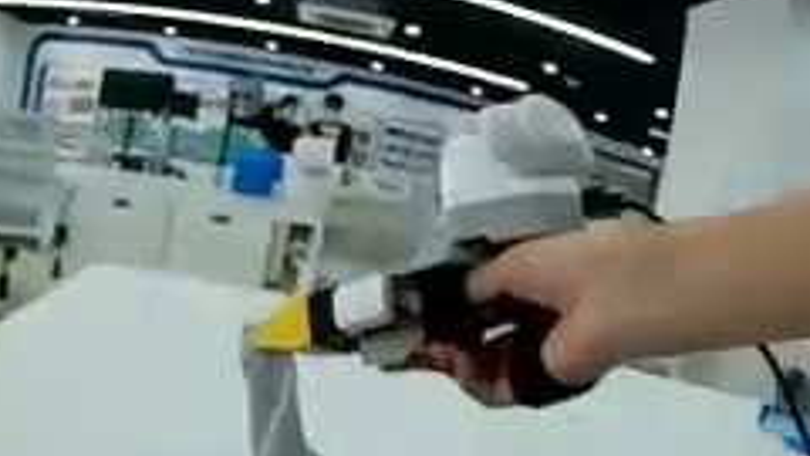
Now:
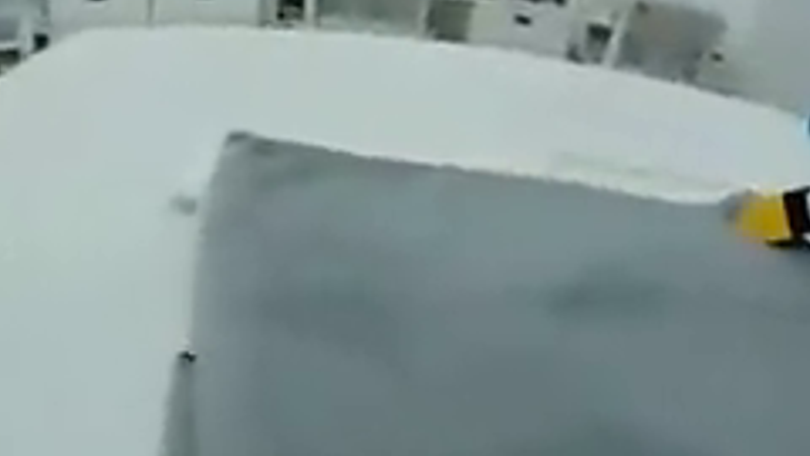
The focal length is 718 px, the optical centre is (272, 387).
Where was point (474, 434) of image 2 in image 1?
out of view
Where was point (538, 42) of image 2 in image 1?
hidden
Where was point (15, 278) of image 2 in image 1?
out of view
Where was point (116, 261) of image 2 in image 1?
out of view
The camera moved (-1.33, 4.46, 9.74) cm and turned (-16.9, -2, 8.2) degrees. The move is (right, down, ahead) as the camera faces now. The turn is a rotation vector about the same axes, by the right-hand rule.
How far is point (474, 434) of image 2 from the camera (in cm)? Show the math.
Match in image 1: out of view, so can't triangulate
Depth by eye ≈ 18.6 cm
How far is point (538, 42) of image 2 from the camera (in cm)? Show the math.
Match in image 1: hidden, so can't triangulate
Depth by eye ≈ 243.4 cm
